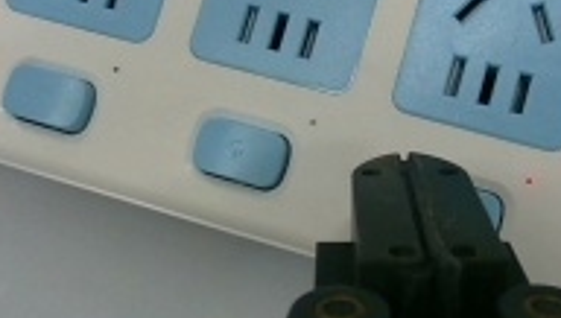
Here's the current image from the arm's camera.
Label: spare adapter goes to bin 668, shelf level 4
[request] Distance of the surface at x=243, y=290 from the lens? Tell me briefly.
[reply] Roughly 6.0 inches from the viewpoint.
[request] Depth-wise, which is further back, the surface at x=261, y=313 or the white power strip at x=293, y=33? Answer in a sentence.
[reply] My answer is the surface at x=261, y=313.
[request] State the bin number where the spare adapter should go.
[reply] The spare adapter should go to bin 668.
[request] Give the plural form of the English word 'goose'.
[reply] Geese
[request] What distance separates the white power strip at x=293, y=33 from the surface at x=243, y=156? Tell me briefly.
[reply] Best guess: 1.0 inches.
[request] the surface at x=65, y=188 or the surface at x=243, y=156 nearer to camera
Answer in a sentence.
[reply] The nearer one is the surface at x=243, y=156.
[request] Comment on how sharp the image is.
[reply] The image is rather soft and slightly blurry, with little fine detail.
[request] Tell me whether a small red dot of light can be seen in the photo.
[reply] Yes, a small red dot is visible on the right side.
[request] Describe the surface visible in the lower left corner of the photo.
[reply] It is a plain, smooth-looking grey surface.
